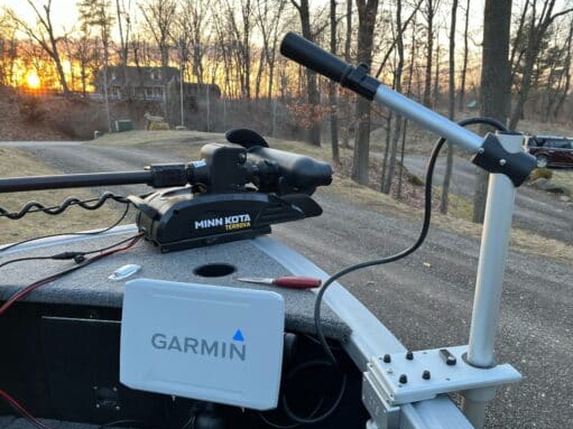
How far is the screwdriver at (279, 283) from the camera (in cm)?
152.8
